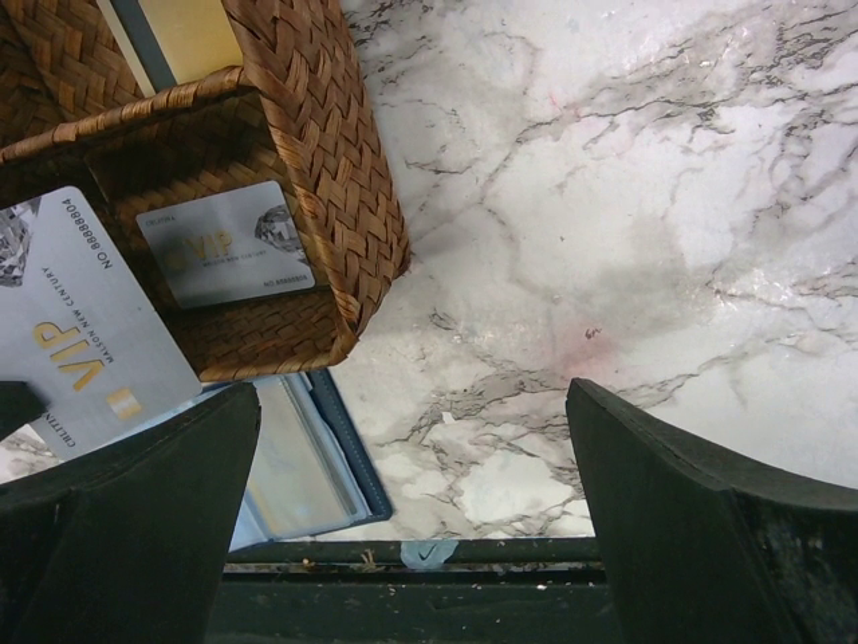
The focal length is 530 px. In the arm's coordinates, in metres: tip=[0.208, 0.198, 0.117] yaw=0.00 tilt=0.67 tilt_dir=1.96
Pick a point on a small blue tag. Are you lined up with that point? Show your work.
Small blue tag: pixel (436, 552)
Where the gripper would land, going straight down: (484, 311)
Error right in the image ≈ -0.031 m
Error up in the image ≈ -0.153 m
Image right, in the arm's axes = (cos(yaw), sin(yaw)) = (cos(0.00), sin(0.00)) = (1.000, 0.000)
Image up, in the arm's axes = (-sin(yaw), cos(yaw)) = (0.000, 1.000)
Move = error right × image right + error up × image up = -0.031 × (1.000, 0.000) + (-0.153) × (0.000, 1.000) = (-0.031, -0.153) m
Goal = tip + move = (0.208, 0.198) + (-0.031, -0.153) = (0.177, 0.045) m
Distance to move = √((-0.031)² + (-0.153)²) = 0.156 m
Lined up (within 0.02 m)? 0.156 ≥ 0.02, so no
